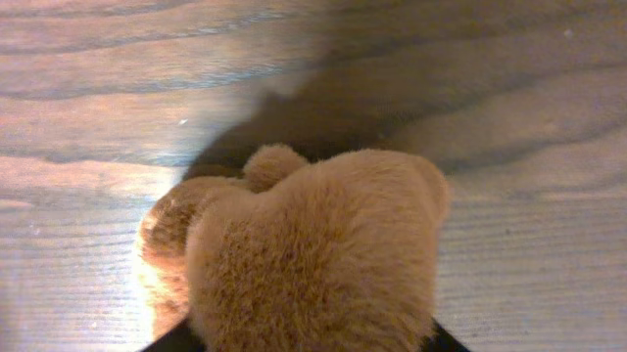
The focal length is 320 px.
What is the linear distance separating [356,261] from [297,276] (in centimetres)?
1.3

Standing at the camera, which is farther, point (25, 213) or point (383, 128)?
point (25, 213)

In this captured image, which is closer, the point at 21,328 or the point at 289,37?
the point at 289,37

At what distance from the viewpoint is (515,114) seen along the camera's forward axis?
4.52 inches

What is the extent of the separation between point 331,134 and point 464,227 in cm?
6.7

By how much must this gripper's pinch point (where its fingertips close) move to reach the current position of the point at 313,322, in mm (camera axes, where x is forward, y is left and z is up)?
(-30, -1, 5)

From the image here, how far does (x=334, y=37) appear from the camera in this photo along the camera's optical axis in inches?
4.34

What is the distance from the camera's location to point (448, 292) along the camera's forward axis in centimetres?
14.0

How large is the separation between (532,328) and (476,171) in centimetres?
8.3

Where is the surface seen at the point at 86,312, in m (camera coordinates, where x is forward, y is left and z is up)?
(0.156, 0.111, -0.068)

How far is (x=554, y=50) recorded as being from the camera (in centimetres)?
10.8

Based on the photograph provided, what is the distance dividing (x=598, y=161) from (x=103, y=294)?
0.722 feet

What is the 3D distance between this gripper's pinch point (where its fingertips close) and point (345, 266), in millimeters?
32

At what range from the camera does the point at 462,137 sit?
4.66 inches

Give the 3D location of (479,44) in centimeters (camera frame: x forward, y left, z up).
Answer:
(10.8, -5.8, 4.5)

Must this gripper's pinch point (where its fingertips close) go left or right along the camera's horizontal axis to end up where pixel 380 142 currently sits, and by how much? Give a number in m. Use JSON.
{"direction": "right", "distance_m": 0.027}

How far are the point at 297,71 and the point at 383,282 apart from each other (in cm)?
7.9

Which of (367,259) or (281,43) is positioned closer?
(367,259)

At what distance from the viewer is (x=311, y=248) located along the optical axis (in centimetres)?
7.1

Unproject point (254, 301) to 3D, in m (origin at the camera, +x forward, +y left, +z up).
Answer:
(0.067, 0.012, -0.027)

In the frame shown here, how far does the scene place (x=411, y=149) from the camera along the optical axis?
121 millimetres

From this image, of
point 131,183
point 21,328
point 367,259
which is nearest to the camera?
point 367,259

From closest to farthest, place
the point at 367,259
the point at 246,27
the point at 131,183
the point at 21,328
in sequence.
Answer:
the point at 367,259, the point at 246,27, the point at 131,183, the point at 21,328

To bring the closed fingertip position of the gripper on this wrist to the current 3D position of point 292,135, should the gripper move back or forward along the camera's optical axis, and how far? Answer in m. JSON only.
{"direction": "forward", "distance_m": 0.027}

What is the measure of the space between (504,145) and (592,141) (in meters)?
0.032

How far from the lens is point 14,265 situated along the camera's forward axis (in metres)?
0.150

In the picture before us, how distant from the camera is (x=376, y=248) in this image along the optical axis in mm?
69
